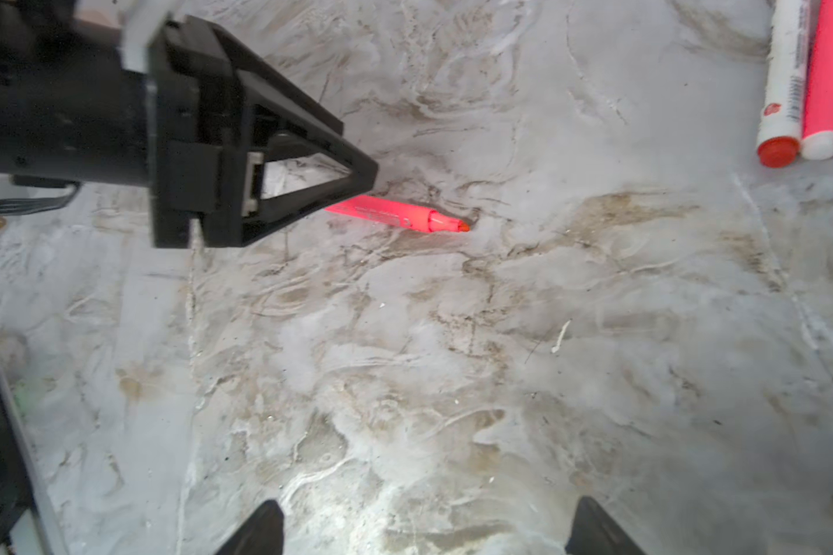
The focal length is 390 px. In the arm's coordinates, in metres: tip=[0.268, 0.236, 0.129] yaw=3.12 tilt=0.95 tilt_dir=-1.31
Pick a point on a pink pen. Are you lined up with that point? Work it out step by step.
Pink pen: at (827, 89)
Spot straight below the gripper: (509, 501)
Gap right in the picture ≈ 0.171 m
Gap up in the picture ≈ 0.168 m
Picture right, in the arm's axes = (cos(yaw), sin(yaw)) = (cos(3.12), sin(3.12)) = (-1.000, 0.022)
Picture up, in the arm's axes = (-sin(yaw), cos(yaw)) = (-0.022, -1.000)
Move = gap right × picture right + gap up × picture up = 0.171 × (-1.000, 0.022) + 0.168 × (-0.022, -1.000) = (-0.175, -0.164) m
Goal = tip + move = (0.268, 0.236) + (-0.175, -0.164) = (0.093, 0.072) m
Length of the move = √((-0.175)² + (-0.164)²) = 0.240 m
Lined up (within 0.02 m)? 0.240 ≥ 0.02, so no
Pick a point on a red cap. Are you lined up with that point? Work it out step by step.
Red cap: at (776, 152)
Spot straight below the gripper: (509, 501)
Gap right in the picture ≈ 0.145 m
Gap up in the picture ≈ 0.143 m
Picture right, in the arm's axes = (cos(yaw), sin(yaw)) = (cos(3.12), sin(3.12)) = (-1.000, 0.022)
Picture up, in the arm's axes = (-sin(yaw), cos(yaw)) = (-0.022, -1.000)
Move = gap right × picture right + gap up × picture up = 0.145 × (-1.000, 0.022) + 0.143 × (-0.022, -1.000) = (-0.148, -0.140) m
Goal = tip + move = (0.268, 0.236) + (-0.148, -0.140) = (0.120, 0.096) m
Length of the move = √((-0.148)² + (-0.140)²) = 0.204 m
Lined up (within 0.02 m)? 0.204 ≥ 0.02, so no
